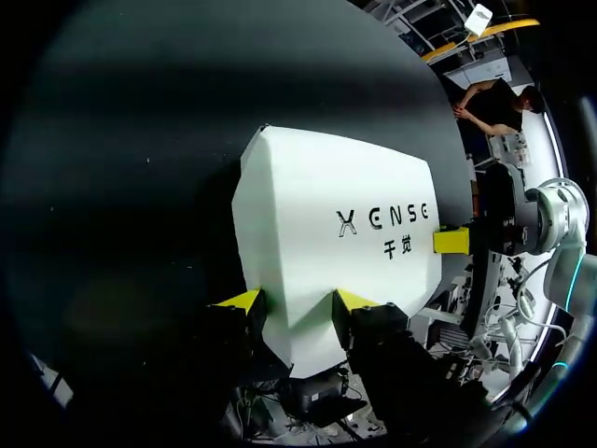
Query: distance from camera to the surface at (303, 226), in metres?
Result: around 0.101 m
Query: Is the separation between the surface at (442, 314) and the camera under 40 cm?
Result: no
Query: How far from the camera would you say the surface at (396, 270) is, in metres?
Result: around 0.136 m
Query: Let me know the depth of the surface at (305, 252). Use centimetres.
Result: around 10.0 cm
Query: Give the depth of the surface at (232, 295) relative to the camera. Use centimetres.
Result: around 12.2 cm
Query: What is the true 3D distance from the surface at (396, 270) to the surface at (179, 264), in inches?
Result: around 6.1 in
